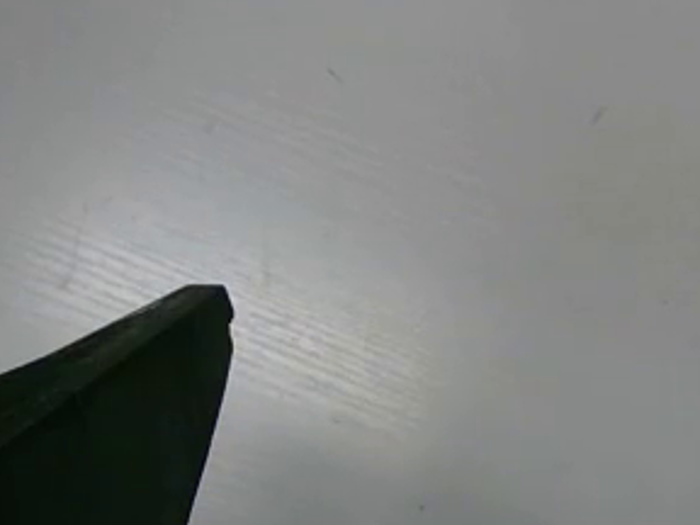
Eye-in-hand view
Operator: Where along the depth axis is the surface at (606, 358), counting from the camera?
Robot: around 39.3 cm
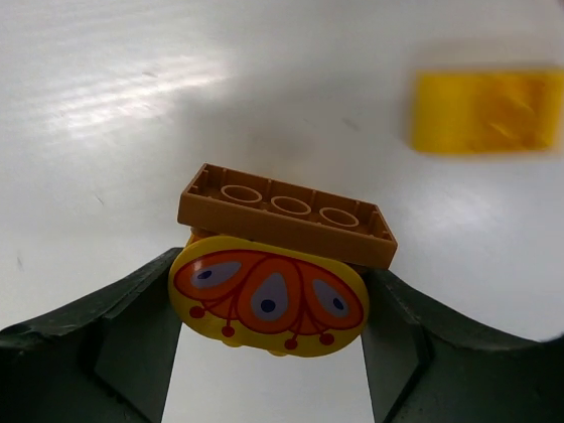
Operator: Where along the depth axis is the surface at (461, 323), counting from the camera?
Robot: around 8.2 cm
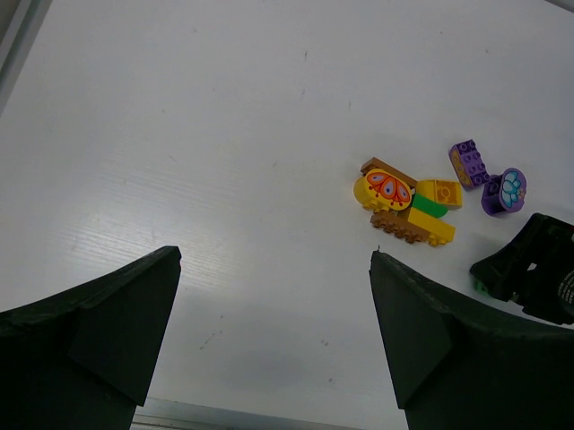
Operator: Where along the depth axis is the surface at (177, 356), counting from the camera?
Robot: around 35.5 cm
